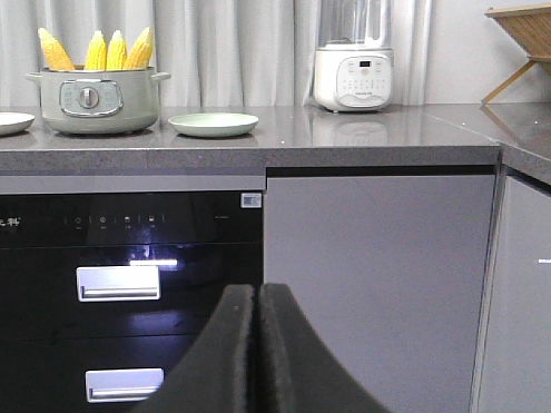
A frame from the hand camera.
Question: Can you tell how far the spot at (x=55, y=86) is from the camera? Give it in centimeters. Return JSON.
Answer: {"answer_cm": 109.7}

Question: How far back from the lens is the spot at (x=235, y=374)? Give it in centimeters. Return JSON.
Answer: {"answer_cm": 8.2}

Question: Guess how far the spot at (x=70, y=365) is from the lens. Give it in centimeters. Return JSON.
Answer: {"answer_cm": 117.6}

Question: Checking: how far is the spot at (x=196, y=149) from my camera right now? Give it in centimeters. Return JSON.
Answer: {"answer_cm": 103.9}

